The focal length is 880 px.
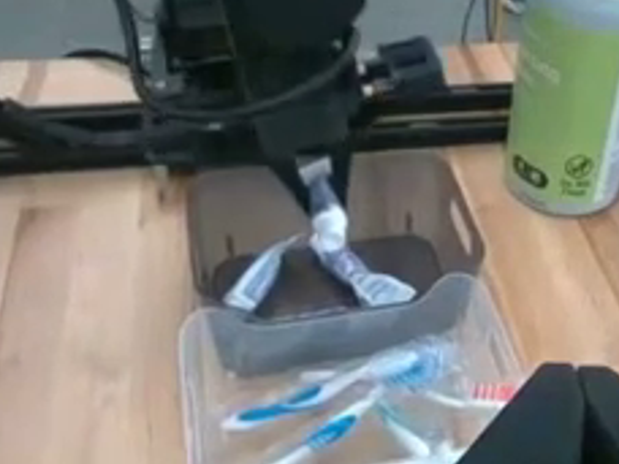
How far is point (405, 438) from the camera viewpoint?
1.628ft

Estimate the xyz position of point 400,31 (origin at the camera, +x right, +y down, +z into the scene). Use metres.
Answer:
(0.233, -0.504, 2.205)

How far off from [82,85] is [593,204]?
1.537 feet

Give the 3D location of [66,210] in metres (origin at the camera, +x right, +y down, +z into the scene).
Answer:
(-0.168, -0.015, 0.683)

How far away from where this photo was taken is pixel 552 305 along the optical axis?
23.85 inches

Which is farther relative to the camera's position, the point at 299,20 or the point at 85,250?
the point at 85,250

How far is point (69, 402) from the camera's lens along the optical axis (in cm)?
56.2

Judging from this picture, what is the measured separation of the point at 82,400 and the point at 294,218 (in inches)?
8.06

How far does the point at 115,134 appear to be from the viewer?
0.707 meters

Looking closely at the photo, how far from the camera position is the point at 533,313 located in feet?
1.978

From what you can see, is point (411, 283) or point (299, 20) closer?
point (299, 20)

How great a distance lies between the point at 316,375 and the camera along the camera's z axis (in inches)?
21.53

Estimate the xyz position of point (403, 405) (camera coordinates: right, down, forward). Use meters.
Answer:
(0.055, 0.101, 0.509)

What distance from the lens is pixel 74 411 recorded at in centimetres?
55.7

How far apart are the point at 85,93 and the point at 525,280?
434 millimetres

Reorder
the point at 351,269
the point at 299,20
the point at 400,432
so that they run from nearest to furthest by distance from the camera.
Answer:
the point at 299,20 → the point at 400,432 → the point at 351,269

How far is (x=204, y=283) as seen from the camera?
62.3cm

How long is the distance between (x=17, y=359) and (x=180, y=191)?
0.175 m

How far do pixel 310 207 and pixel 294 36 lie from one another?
6.14 inches

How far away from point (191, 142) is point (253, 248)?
0.153 m

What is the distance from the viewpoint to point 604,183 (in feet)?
2.128

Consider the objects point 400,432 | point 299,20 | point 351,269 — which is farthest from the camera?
point 351,269
